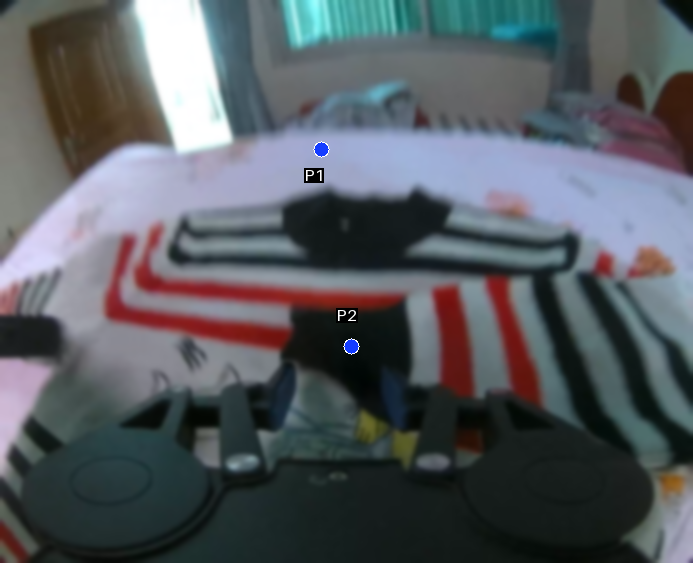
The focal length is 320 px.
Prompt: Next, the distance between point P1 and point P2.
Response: Around 34.9 cm.

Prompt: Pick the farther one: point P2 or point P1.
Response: My answer is point P1.

